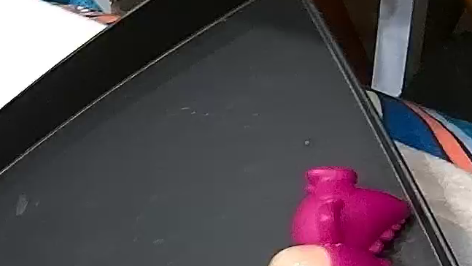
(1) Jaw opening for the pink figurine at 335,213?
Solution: around 3.6 cm
